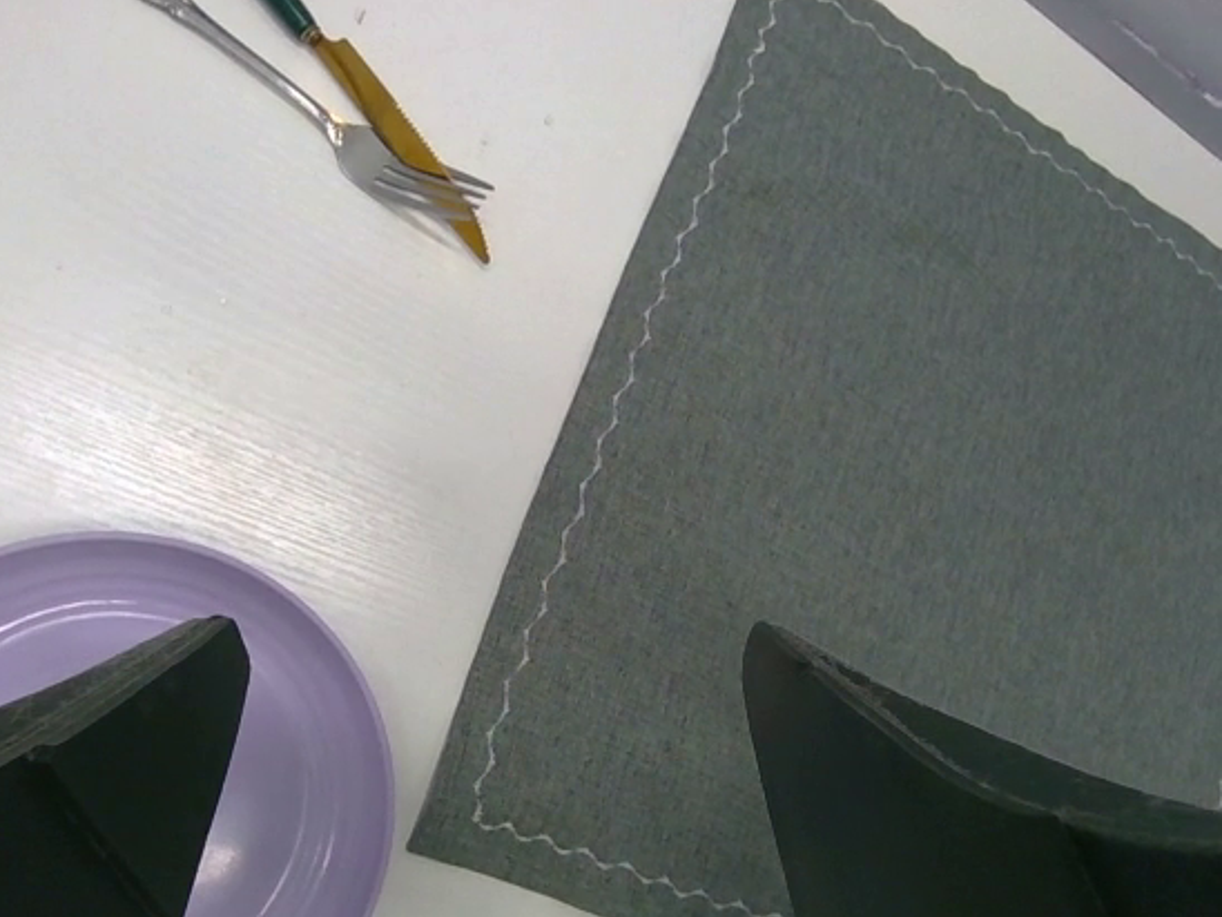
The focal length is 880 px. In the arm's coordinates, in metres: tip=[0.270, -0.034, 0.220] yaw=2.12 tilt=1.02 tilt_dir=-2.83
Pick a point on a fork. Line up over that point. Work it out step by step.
Fork: pixel (366, 161)
Where the gripper would land: (325, 622)
Error right in the image ≈ 0.011 m
Error up in the image ≈ 0.192 m
Image right, in the arm's axes = (cos(yaw), sin(yaw)) = (cos(2.12), sin(2.12)) = (-0.522, 0.853)
Image up, in the arm's axes = (-sin(yaw), cos(yaw)) = (-0.853, -0.522)
Move = error right * image right + error up * image up = 0.011 * (-0.522, 0.853) + 0.192 * (-0.853, -0.522) = (-0.170, -0.091) m
Goal = tip + move = (0.270, -0.034) + (-0.170, -0.091) = (0.100, -0.125) m
Distance to move = sqrt((-0.170)^2 + (-0.091)^2) = 0.193 m
Lined up to begin with (within 0.02 m)? 0.193 >= 0.02, so no
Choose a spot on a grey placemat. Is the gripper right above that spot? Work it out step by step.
Grey placemat: pixel (897, 416)
Where the gripper would land: (325, 622)
Error right in the image ≈ 0.291 m
Error up in the image ≈ 0.108 m
Image right, in the arm's axes = (cos(yaw), sin(yaw)) = (cos(2.12), sin(2.12)) = (-0.522, 0.853)
Image up, in the arm's axes = (-sin(yaw), cos(yaw)) = (-0.853, -0.522)
Move = error right * image right + error up * image up = 0.291 * (-0.522, 0.853) + 0.108 * (-0.853, -0.522) = (-0.244, 0.192) m
Goal = tip + move = (0.270, -0.034) + (-0.244, 0.192) = (0.026, 0.158) m
Distance to move = sqrt((-0.244)^2 + 0.192^2) = 0.310 m
Lined up (within 0.02 m)? 0.310 >= 0.02, so no
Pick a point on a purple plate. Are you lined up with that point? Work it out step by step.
Purple plate: pixel (25, 616)
Where the gripper would land: (325, 622)
Error right in the image ≈ -0.106 m
Error up in the image ≈ 0.001 m
Image right, in the arm's axes = (cos(yaw), sin(yaw)) = (cos(2.12), sin(2.12)) = (-0.522, 0.853)
Image up, in the arm's axes = (-sin(yaw), cos(yaw)) = (-0.853, -0.522)
Move = error right * image right + error up * image up = -0.106 * (-0.522, 0.853) + 0.001 * (-0.853, -0.522) = (0.054, -0.091) m
Goal = tip + move = (0.270, -0.034) + (0.054, -0.091) = (0.324, -0.125) m
Distance to move = sqrt(0.054^2 + (-0.091)^2) = 0.106 m
Lined up (within 0.02 m)? 0.106 >= 0.02, so no
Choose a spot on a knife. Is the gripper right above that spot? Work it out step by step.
Knife: pixel (337, 54)
Where the gripper would land: (325, 622)
Error right in the image ≈ -0.003 m
Error up in the image ≈ 0.232 m
Image right, in the arm's axes = (cos(yaw), sin(yaw)) = (cos(2.12), sin(2.12)) = (-0.522, 0.853)
Image up, in the arm's axes = (-sin(yaw), cos(yaw)) = (-0.853, -0.522)
Move = error right * image right + error up * image up = -0.003 * (-0.522, 0.853) + 0.232 * (-0.853, -0.522) = (-0.196, -0.124) m
Goal = tip + move = (0.270, -0.034) + (-0.196, -0.124) = (0.074, -0.158) m
Distance to move = sqrt((-0.196)^2 + (-0.124)^2) = 0.232 m
Lined up (within 0.02 m)? 0.232 >= 0.02, so no
